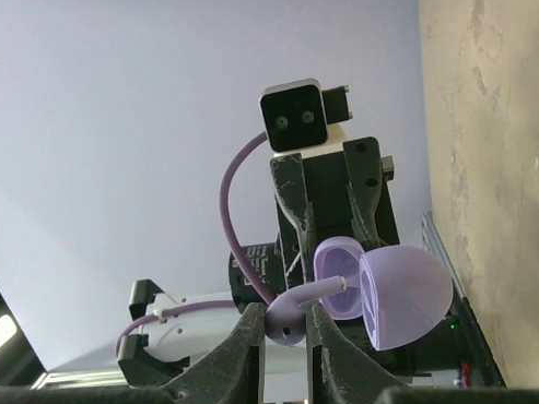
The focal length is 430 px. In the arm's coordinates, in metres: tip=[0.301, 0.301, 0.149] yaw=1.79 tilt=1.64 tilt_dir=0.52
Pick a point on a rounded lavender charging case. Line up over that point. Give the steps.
Rounded lavender charging case: at (398, 285)
Where the gripper would land: (290, 309)
Offset right in the image ≈ 0.007 m
Offset up in the image ≈ -0.008 m, ignoring height (the point only appears above the landing spot because of the viewpoint)
Image right, in the arm's axes = (cos(yaw), sin(yaw)) = (cos(1.79), sin(1.79)) = (-0.217, 0.976)
Image up, in the arm's axes = (-sin(yaw), cos(yaw)) = (-0.976, -0.217)
Move = offset right × image right + offset up × image up = 0.007 × (-0.217, 0.976) + (-0.008) × (-0.976, -0.217) = (0.006, 0.009) m
New position = tip + move = (0.301, 0.301) + (0.006, 0.009) = (0.307, 0.310) m
Distance to move = √(0.006² + 0.009²) = 0.011 m
Lined up to begin with (within 0.02 m)? 0.011 < 0.02, so yes
